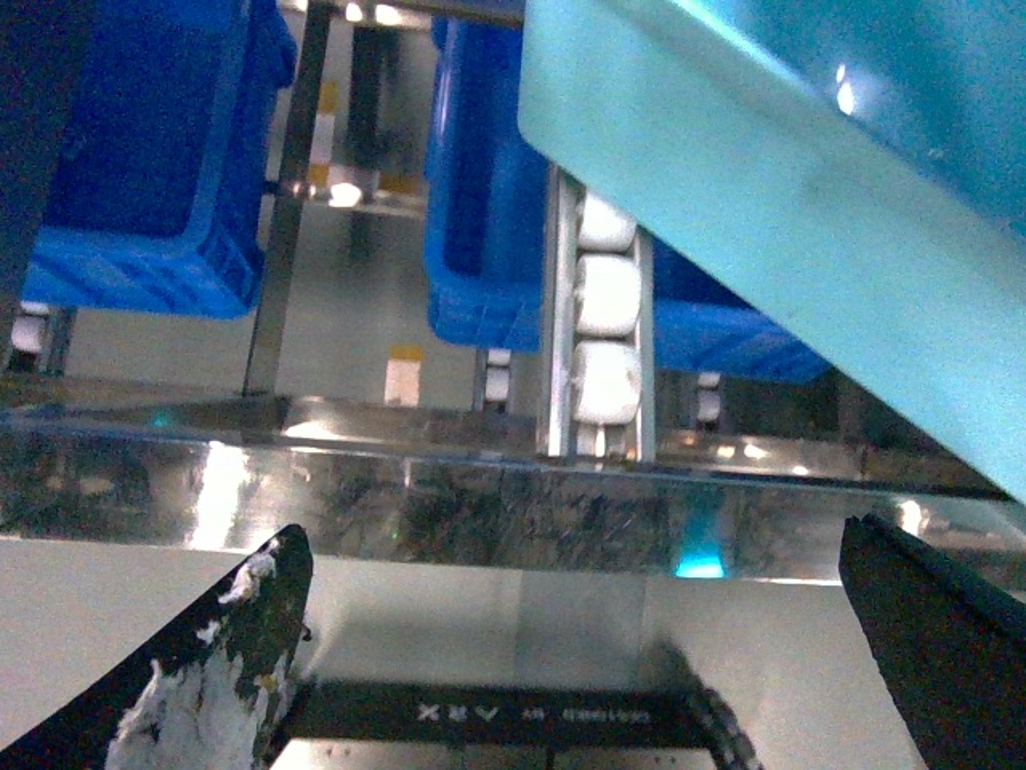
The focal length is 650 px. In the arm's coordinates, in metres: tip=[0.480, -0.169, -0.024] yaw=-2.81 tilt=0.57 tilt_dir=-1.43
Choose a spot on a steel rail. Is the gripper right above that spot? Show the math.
Steel rail: at (481, 490)
Spot straight below the gripper: (511, 473)
Gap right in the picture ≈ -0.010 m
Gap up in the picture ≈ -0.006 m
Picture right, in the arm's axes = (cos(yaw), sin(yaw)) = (cos(-2.81), sin(-2.81)) = (-0.946, -0.326)
Picture up, in the arm's axes = (-sin(yaw), cos(yaw)) = (0.326, -0.946)
Move = gap right · picture right + gap up · picture up = -0.010 · (-0.946, -0.326) + (-0.006) · (0.326, -0.946) = (0.008, 0.009) m
Target = tip + move = (0.480, -0.169) + (0.008, 0.009) = (0.488, -0.160) m
Distance to move = √(0.008² + 0.009²) = 0.012 m
Lined up (within 0.02 m)? 0.012 < 0.02, so yes
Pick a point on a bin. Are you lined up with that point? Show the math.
Bin: at (802, 159)
Spot straight below the gripper: (511, 473)
Gap right in the picture ≈ 0.076 m
Gap up in the picture ≈ 0.086 m
Picture right, in the arm's axes = (cos(yaw), sin(yaw)) = (cos(-2.81), sin(-2.81)) = (-0.946, -0.326)
Picture up, in the arm's axes = (-sin(yaw), cos(yaw)) = (0.326, -0.946)
Move = gap right · picture right + gap up · picture up = 0.076 · (-0.946, -0.326) + 0.086 · (0.326, -0.946) = (-0.044, -0.106) m
Target = tip + move = (0.480, -0.169) + (-0.044, -0.106) = (0.436, -0.275) m
Distance to move = √((-0.044)² + (-0.106)²) = 0.115 m
Lined up (within 0.02 m)? 0.115 ≥ 0.02, so no
